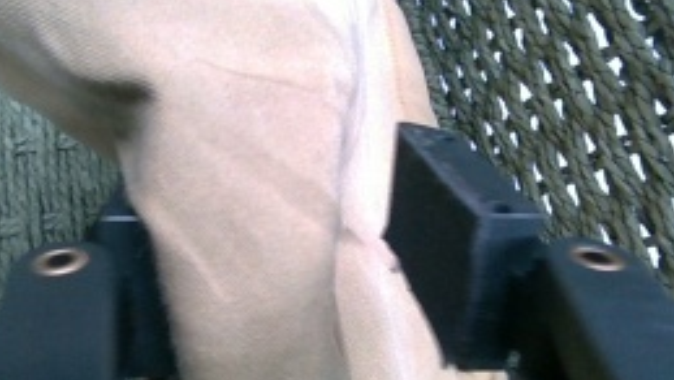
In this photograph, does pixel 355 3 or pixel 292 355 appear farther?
pixel 355 3

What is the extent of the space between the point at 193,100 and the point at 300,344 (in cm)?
4.1

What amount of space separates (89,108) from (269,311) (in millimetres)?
45

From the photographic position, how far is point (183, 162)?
84mm

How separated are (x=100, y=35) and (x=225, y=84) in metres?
0.021

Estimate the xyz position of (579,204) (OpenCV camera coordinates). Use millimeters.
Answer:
(69, 4, 173)

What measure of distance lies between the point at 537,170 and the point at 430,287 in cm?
10.6

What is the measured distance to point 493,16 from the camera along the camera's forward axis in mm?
199

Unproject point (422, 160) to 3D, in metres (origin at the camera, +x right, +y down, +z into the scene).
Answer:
(0.014, -0.005, 0.098)

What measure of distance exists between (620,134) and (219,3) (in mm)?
116

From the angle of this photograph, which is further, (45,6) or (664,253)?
(664,253)

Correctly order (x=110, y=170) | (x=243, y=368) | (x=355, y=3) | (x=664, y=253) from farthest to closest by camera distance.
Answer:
1. (x=110, y=170)
2. (x=664, y=253)
3. (x=355, y=3)
4. (x=243, y=368)

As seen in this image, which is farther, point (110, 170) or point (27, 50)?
point (110, 170)

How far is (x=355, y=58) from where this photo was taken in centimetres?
10.5

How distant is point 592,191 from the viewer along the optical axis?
16.9 centimetres

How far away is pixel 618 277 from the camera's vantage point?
0.077 m

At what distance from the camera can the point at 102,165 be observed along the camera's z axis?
0.176m

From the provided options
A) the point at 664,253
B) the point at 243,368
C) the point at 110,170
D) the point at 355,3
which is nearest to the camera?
the point at 243,368

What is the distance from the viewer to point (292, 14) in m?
0.098

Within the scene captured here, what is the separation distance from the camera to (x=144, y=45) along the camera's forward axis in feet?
0.279

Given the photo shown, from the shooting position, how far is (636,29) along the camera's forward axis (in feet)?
0.501

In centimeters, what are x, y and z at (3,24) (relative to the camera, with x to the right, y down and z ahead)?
(-5.2, -2.6, 8.3)
